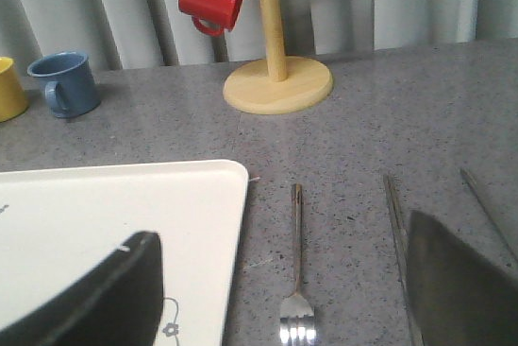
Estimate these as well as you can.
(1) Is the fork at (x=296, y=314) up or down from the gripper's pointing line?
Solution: down
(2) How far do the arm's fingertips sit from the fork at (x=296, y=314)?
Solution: 23.5 centimeters
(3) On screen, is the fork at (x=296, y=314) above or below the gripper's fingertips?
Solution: below
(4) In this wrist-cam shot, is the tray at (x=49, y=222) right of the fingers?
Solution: no
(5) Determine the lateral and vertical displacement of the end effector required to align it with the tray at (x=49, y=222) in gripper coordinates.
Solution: left by 22.0 centimeters / down by 16.1 centimeters
